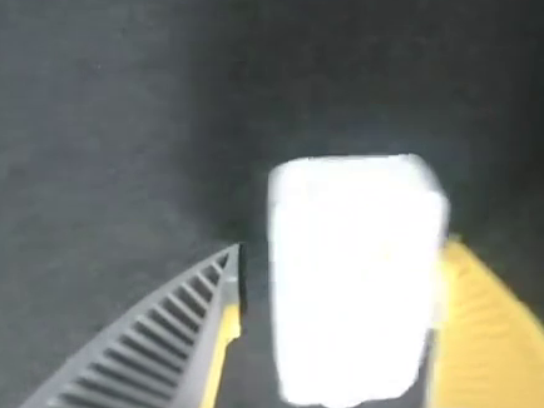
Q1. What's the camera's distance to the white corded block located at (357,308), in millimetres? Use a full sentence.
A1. The white corded block located at (357,308) appears at a camera distance of 115 mm.

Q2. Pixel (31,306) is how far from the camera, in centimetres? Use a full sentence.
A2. The camera is separated from pixel (31,306) by 13.0 cm.

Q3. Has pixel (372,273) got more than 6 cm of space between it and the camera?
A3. Yes

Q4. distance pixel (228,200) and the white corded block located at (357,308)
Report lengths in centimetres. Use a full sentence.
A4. Pixel (228,200) and the white corded block located at (357,308) are 3.4 cm apart.

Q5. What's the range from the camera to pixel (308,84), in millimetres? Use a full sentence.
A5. The camera is separated from pixel (308,84) by 105 mm.

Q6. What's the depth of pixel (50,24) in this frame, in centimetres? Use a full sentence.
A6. The distance between the lens and pixel (50,24) is 10.0 cm.

